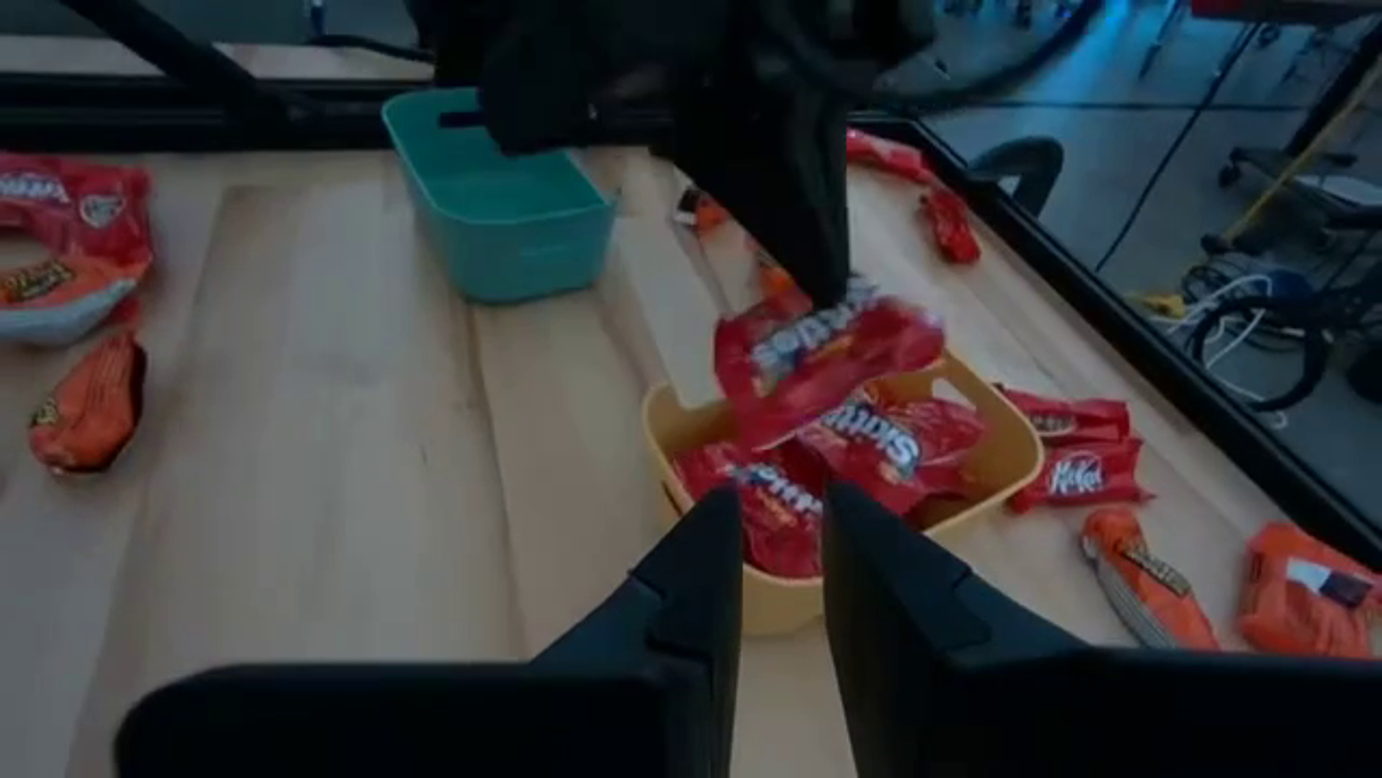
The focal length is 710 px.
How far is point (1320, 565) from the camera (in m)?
0.32
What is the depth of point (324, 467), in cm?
29.9
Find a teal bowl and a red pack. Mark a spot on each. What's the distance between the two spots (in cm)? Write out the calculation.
Teal bowl: pixel (497, 225), depth ≈ 34.7 cm
Red pack: pixel (800, 355), depth ≈ 23.8 cm
Offset in the image plane ≈ 15.0 cm
Depth offset = 34.7 - 23.8 = 10.9 cm
Distance = sqrt(offset in the image plane^2 + depth offset^2) = sqrt(15.0^2 + 10.9^2) = 18.5 cm
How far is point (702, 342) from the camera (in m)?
0.40
